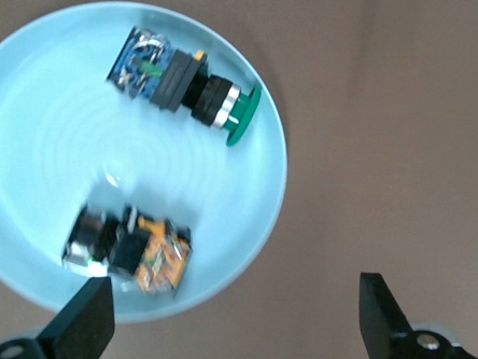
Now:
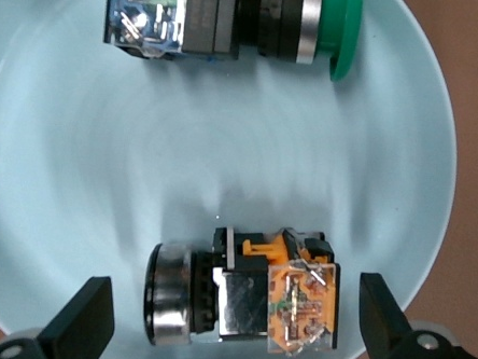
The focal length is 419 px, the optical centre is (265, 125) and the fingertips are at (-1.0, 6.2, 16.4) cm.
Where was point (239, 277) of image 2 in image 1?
[132, 237]
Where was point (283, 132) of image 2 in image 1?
[188, 161]
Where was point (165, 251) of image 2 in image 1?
[90, 208]
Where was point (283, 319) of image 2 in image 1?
[147, 269]
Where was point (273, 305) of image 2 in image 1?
[145, 259]
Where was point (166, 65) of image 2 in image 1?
[132, 97]
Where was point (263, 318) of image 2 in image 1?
[135, 264]
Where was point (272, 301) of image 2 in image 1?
[145, 257]
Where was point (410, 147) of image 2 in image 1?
[257, 195]
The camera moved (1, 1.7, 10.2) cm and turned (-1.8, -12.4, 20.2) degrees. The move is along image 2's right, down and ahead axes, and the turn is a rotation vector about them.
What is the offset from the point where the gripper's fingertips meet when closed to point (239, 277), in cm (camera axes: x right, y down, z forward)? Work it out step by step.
Match in image 1: (132, 237)
Lens distortion: small
Corrected for the turn = (132, 237) rotated by (1.8, 12.4, -20.2) degrees = (268, 242)
Shift in y = 242 - 277 = -35 px
Pixels from centre = 242 - 125 = 117 px
Depth = (focal length × move down - pixels from centre × move ahead) / shift = (419 × 1.7 - 117 × 10.2) / (-35) = (712.3 - 1193.4) / (-35) = -481.1 / (-35) = 13.7 cm
Right of the camera = (x - centre x) × depth / focal length = (239 - 265) × 13.7 / 419 = -0.9 cm
Down from the camera = (y - centre y) × depth / focal length = (277 - 125) × 13.7 / 419 = 5.0 cm
Offset = (right, down, depth) - fingertips = (-0.9, 5.0, 13.7) - (-1.0, 6.2, 16.4) = (0.1, -1.2, -2.7) cm
Between the fingers? maybe
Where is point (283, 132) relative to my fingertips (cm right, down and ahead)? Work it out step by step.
Match in image 1: (188, 161)
Lens distortion: small
Corrected for the turn = (188, 161) rotated by (1.8, 12.4, -20.2) degrees = (292, 156)
Shift in y = 156 - 132 = 24 px
Pixels from centre = 156 - 125 = 31 px
Depth = (focal length × move down - pixels from centre × move ahead) / shift = (419 × 1.7 - 31 × 10.2) / 24 = (712.3 - 316.2) / 24 = 396.1 / 24 = 16.5 cm
Right of the camera = (x - centre x) × depth / focal length = (283 - 265) × 16.5 / 419 = 0.7 cm
Down from the camera = (y - centre y) × depth / focal length = (132 - 125) × 16.5 / 419 = 0.3 cm
Offset = (right, down, depth) - fingertips = (0.7, 0.3, 16.5) - (-1.0, 6.2, 16.4) = (1.7, -5.9, 0.1) cm
Between the fingers? no
